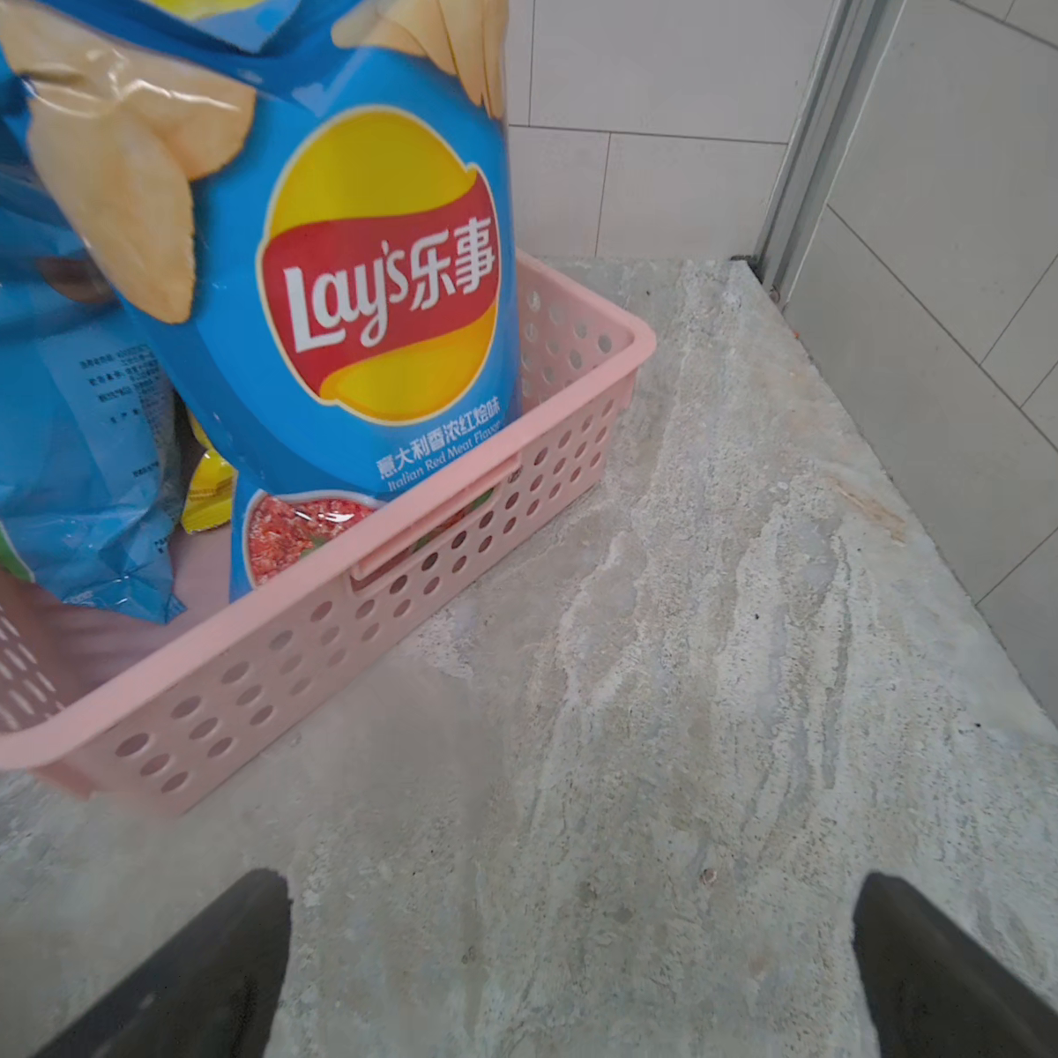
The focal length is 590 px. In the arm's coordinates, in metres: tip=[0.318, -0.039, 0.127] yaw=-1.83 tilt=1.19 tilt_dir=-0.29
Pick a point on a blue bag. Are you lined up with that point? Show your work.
Blue bag: at (383, 301)
Spot straight below the gripper: (543, 1006)
Gap right in the image ≈ -0.058 m
Gap up in the image ≈ 0.142 m
Image right, in the arm's axes = (cos(yaw), sin(yaw)) = (cos(-1.83), sin(-1.83)) = (-0.256, -0.967)
Image up, in the arm's axes = (-sin(yaw), cos(yaw)) = (0.967, -0.256)
Move = gap right × image right + gap up × image up = -0.058 × (-0.256, -0.967) + 0.142 × (0.967, -0.256) = (0.152, 0.020) m
Goal = tip + move = (0.318, -0.039) + (0.152, 0.020) = (0.470, -0.019) m
Distance to move = √(0.152² + 0.020²) = 0.153 m
Lined up (within 0.02 m)? 0.153 ≥ 0.02, so no
